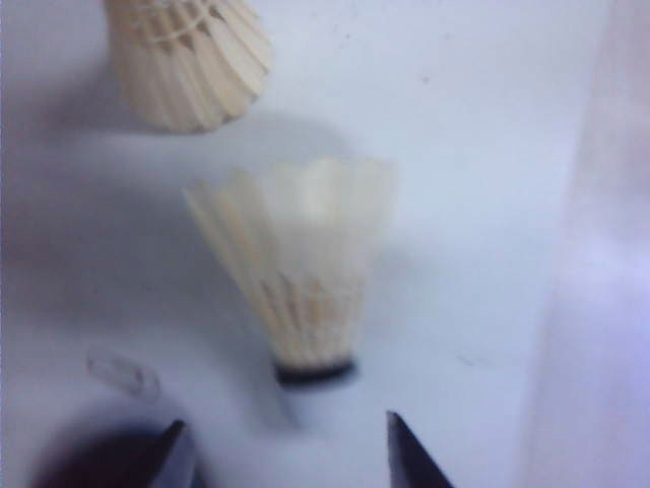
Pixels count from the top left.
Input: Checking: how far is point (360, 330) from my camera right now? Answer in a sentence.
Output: Point (360, 330) sits about 6.6 in away.
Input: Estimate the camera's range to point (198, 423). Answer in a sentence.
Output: The camera is 6.4 in from point (198, 423).
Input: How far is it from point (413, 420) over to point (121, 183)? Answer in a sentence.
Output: I get 5.5 in.
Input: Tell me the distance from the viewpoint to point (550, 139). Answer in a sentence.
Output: Point (550, 139) sits about 7.0 in away.
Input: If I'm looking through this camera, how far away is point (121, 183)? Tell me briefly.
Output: Depth: 7.1 in.
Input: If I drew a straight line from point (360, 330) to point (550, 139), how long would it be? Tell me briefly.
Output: Best guess: 4.1 in.
